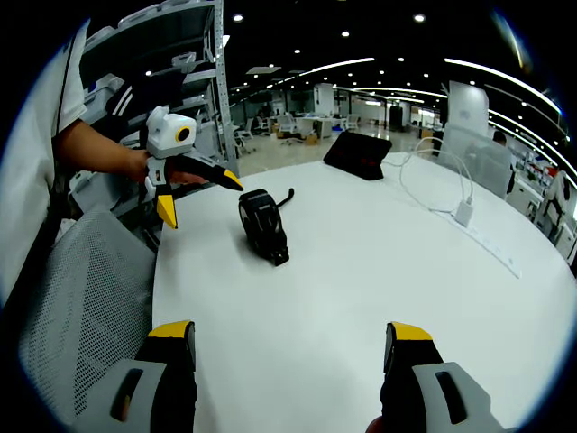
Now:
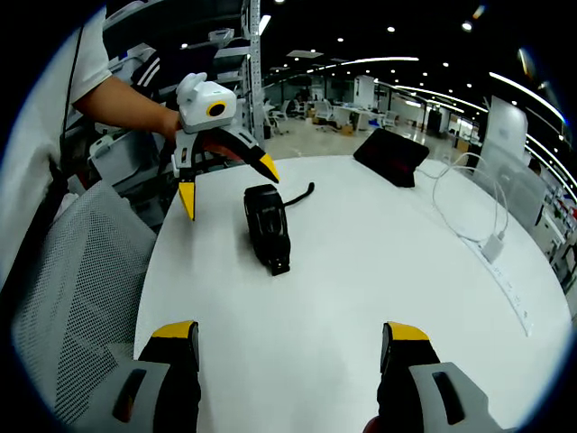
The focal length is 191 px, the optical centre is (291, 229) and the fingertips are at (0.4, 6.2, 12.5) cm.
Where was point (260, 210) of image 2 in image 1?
[257, 209]
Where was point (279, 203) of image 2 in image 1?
[272, 202]
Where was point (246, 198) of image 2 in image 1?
[241, 202]
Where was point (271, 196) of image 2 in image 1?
[264, 197]
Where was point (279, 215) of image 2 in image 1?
[274, 211]
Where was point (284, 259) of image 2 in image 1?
[283, 250]
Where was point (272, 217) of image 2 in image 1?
[269, 214]
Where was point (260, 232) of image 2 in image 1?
[259, 229]
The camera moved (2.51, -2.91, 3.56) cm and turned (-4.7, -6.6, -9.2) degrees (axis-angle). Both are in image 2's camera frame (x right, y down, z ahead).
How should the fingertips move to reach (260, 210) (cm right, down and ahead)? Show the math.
In image 1: (257, 209)
Lens distortion: small
Corrected for the turn = (257, 209) rotated by (4.7, 6.6, 9.2) degrees = (284, 190)
Shift in x = 284 − 260 = 24 px
Pixels from centre = 284 − 291 = -7 px
Depth = (focal length × move right − pixels from centre × move ahead) ÷ shift = (191 × 2.51 − (-7) × 3.56) ÷ 24 = (479.41 − (-24.92)) ÷ 24 = 504.33 ÷ 24 = 21.0 cm
Right of the camera = (x − centre x) × depth ÷ focal length = (260 − 291) × 21.0 ÷ 191 = -3.4 cm
Down from the camera = (y − centre y) × depth ÷ focal length = (210 − 229) × 21.0 ÷ 191 = -2.1 cm
Offset = (right, down, depth) − fingertips = (-3.4, -2.1, 21.0) − (0.4, 6.2, 12.5) = (-3.8, -8.3, 8.5) cm
Between the fingers? no
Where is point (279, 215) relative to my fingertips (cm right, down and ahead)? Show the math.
In image 1: (274, 211)
Lens distortion: small
Corrected for the turn = (274, 211) rotated by (4.7, 6.6, 9.2) degrees = (300, 194)
Shift in x = 300 − 279 = 21 px
Pixels from centre = 300 − 291 = 9 px
Depth = (focal length × move right − pixels from centre × move ahead) ÷ shift = (191 × 2.51 − 9 × 3.56) ÷ 21 = (479.41 − 32.04) ÷ 21 = 447.37 ÷ 21 = 21.3 cm
Right of the camera = (x − centre x) × depth ÷ focal length = (279 − 291) × 21.3 ÷ 191 = -1.3 cm
Down from the camera = (y − centre y) × depth ÷ focal length = (215 − 229) × 21.3 ÷ 191 = -1.6 cm
Offset = (right, down, depth) − fingertips = (-1.3, -1.6, 21.3) − (0.4, 6.2, 12.5) = (-1.7, -7.8, 8.8) cm
Between the fingers? no
